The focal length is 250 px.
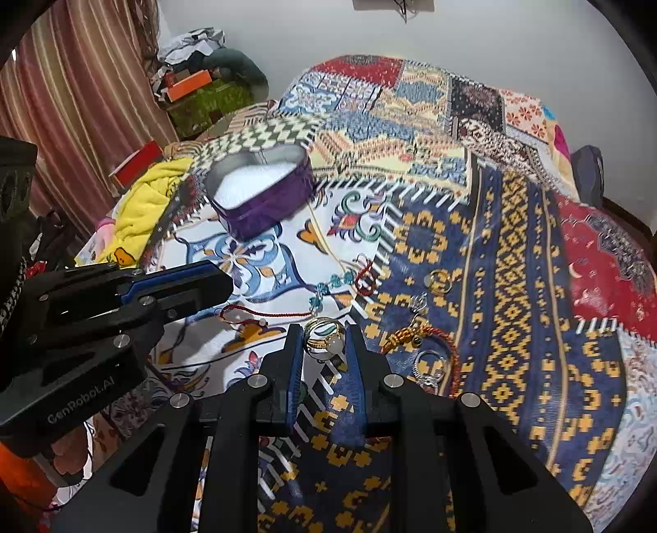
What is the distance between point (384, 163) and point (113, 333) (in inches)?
8.81

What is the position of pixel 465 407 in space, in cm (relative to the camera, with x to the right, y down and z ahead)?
(4.5, 4.2, 6.0)

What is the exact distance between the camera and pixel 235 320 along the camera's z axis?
15.9 cm

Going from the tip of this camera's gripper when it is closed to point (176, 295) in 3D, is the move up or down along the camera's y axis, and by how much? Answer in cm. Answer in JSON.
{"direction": "up", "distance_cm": 2.5}

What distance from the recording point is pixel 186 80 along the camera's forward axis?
1.01 m

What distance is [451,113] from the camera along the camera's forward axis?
0.42m

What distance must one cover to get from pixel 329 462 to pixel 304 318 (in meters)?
0.09

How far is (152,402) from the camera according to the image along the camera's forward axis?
118mm

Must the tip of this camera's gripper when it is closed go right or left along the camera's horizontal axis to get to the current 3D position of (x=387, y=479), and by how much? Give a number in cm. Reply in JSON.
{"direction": "right", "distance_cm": 3.2}

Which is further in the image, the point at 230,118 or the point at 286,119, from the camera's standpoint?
the point at 230,118

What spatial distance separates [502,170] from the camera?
17.1cm

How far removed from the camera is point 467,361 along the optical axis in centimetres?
12.1

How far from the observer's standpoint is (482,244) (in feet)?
0.54

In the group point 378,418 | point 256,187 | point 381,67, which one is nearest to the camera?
point 378,418

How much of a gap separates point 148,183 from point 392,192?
528mm

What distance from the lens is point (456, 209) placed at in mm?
173

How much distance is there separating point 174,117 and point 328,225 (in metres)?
1.80

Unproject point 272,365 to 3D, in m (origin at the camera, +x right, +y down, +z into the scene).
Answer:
(-0.018, 0.035, 0.088)

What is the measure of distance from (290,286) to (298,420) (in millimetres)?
86

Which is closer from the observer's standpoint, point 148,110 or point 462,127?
point 462,127

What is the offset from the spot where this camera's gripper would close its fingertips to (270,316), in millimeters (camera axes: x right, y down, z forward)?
(-33, -7, 31)

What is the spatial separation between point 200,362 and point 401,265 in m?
0.15

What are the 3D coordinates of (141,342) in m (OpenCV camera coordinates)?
(-0.065, 0.026, 0.073)

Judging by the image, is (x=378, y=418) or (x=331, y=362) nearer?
(x=378, y=418)

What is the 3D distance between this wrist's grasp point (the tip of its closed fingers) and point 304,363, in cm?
2.2

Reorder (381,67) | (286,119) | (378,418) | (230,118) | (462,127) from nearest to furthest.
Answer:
(378,418)
(286,119)
(462,127)
(381,67)
(230,118)

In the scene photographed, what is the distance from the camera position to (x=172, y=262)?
0.19 meters
